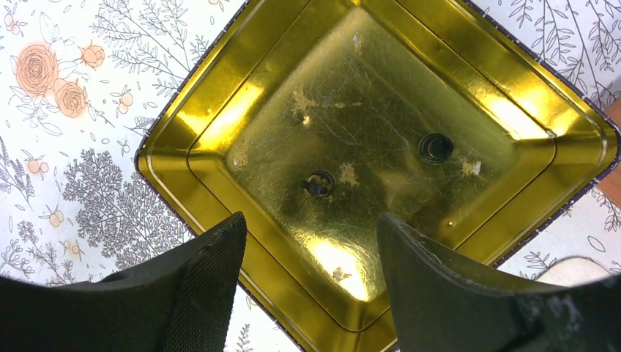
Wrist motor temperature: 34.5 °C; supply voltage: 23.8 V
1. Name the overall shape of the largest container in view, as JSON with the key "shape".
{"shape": "rectangular"}
2. What is the direct line distance between pixel column 253, row 267 and pixel column 198, row 127? [millimeters]
around 96 millimetres
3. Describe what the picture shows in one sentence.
Two black gripper fingers reach over a shiny gold-coloured tin holding two small dark round objects, on a white cloth printed with flowers and leaves.
4. Quick one: depth of the open yellow tin at column 220, row 117? [millimeters]
around 212 millimetres
5. Compute the norm of the vector from pixel column 41, row 235 to the open yellow tin at column 220, row 117. [millimeters]
around 193 millimetres
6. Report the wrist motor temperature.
34.5 °C
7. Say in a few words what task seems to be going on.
Picking small dark objects from a tin.
